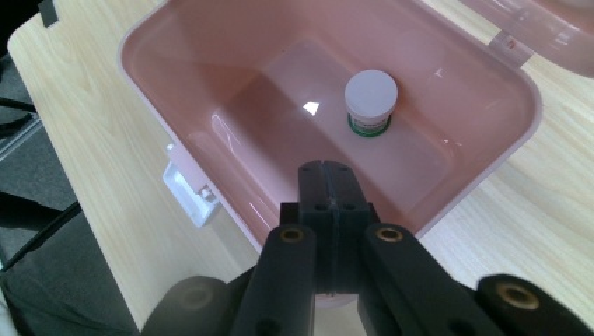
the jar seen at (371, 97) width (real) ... 0.04 metres
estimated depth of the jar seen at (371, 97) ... 0.23 metres
